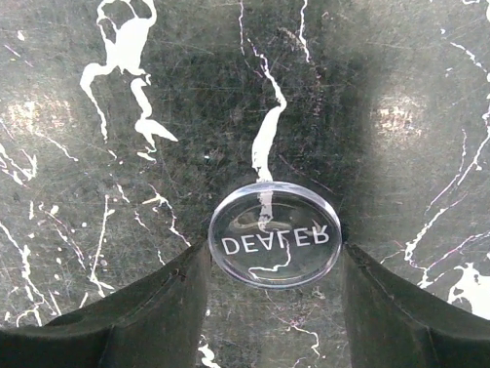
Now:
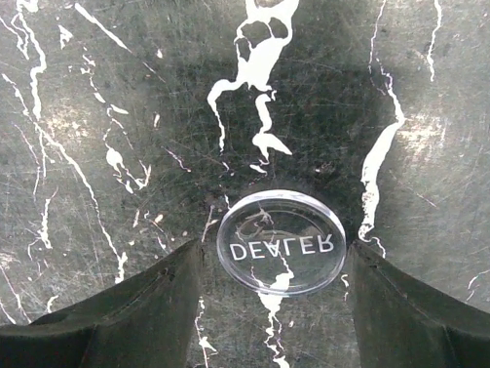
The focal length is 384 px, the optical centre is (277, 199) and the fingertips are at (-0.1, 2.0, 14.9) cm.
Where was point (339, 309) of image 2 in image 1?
[253, 297]
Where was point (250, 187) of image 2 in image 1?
[142, 176]
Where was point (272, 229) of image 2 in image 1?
[171, 214]
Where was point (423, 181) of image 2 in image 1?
[315, 165]
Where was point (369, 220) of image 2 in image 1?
[267, 208]
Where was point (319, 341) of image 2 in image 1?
[238, 328]
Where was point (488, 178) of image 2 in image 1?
[380, 161]
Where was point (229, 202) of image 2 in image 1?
[123, 191]
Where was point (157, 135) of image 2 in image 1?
[35, 123]
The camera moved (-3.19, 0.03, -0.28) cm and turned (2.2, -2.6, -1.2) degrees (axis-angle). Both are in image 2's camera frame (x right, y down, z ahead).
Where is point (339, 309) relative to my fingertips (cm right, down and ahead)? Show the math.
Same point in image 1: (253, 297)
Lens distortion: small
Without the rotation = (253, 297) rotated by (-2.2, 2.6, 1.2) degrees = (268, 312)
Parallax in x = 268 − 339 = -71 px
Pixels from centre = 268 − 277 = -9 px
Depth = (focal length × move right − pixels from centre × move ahead) / parallax = (384 × (-3.19) − (-9) × (-0.28)) / (-71) = (-1224.96 − 2.52) / (-71) = -1227.48 / (-71) = 17.3 cm
Right of the camera = (x − centre x) × depth / focal length = (339 − 277) × 17.3 / 384 = 2.8 cm
Down from the camera = (y − centre y) × depth / focal length = (309 − 199) × 17.3 / 384 = 5.0 cm
Offset = (right, down, depth) − fingertips = (2.8, 5.0, 17.3) − (-0.1, 2.0, 14.9) = (2.9, 3.0, 2.4) cm
Would the fingertips close on that exact spot? no
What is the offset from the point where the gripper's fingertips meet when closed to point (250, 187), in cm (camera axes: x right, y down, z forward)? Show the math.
Same point in image 1: (142, 176)
Lens distortion: small
Without the rotation = (142, 176) rotated by (-2.2, 2.6, 1.2) degrees = (162, 188)
Parallax in x = 162 − 250 = -88 px
Pixels from centre = 162 − 277 = -115 px
Depth = (focal length × move right − pixels from centre × move ahead) / parallax = (384 × (-3.19) − (-115) × (-0.28)) / (-88) = (-1224.96 − 32.2) / (-88) = -1257.16 / (-88) = 14.3 cm
Right of the camera = (x − centre x) × depth / focal length = (250 − 277) × 14.3 / 384 = -1.0 cm
Down from the camera = (y − centre y) × depth / focal length = (187 − 199) × 14.3 / 384 = -0.4 cm
Offset = (right, down, depth) − fingertips = (-1.0, -0.4, 14.3) − (-0.1, 2.0, 14.9) = (-0.9, -2.4, -0.6) cm
Would the fingertips close on that exact spot? no
